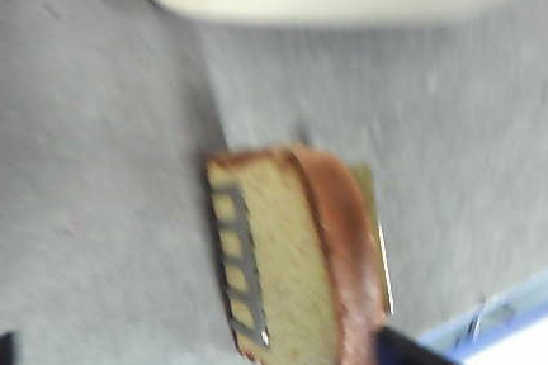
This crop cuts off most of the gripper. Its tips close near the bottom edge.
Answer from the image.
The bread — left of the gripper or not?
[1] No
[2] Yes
[1]
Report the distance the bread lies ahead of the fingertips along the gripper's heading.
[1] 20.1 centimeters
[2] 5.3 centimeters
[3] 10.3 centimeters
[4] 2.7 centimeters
[3]
